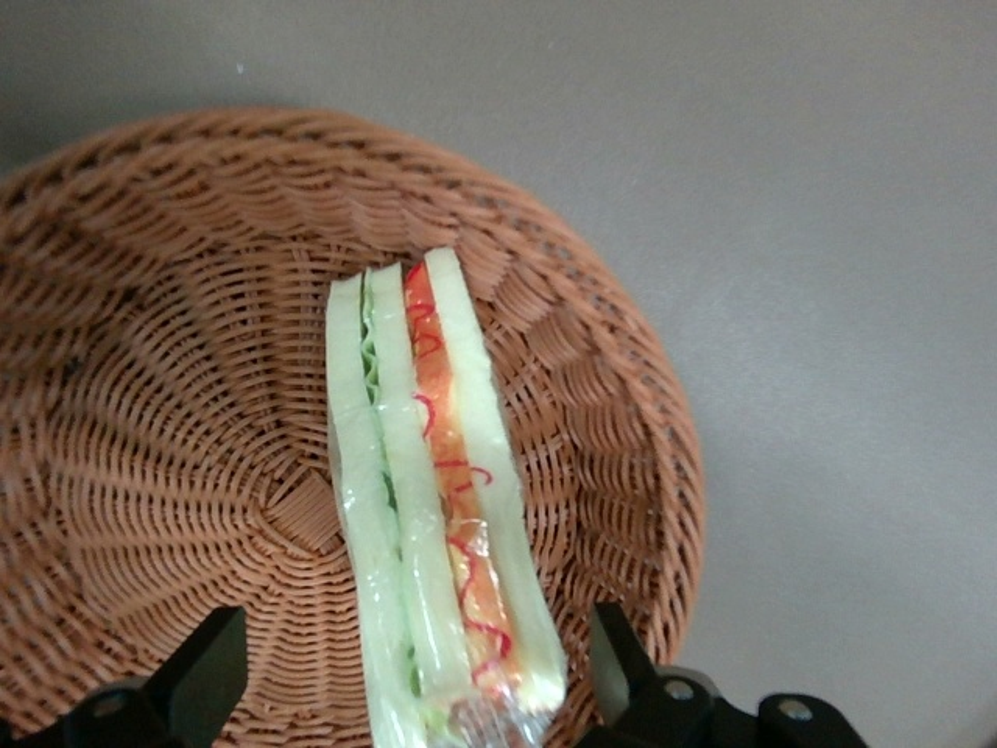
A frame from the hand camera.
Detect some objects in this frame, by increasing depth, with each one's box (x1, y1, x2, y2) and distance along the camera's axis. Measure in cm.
wrapped sandwich: [326, 249, 565, 748]; 14.7 cm
brown wicker basket: [0, 109, 704, 745]; 23.0 cm

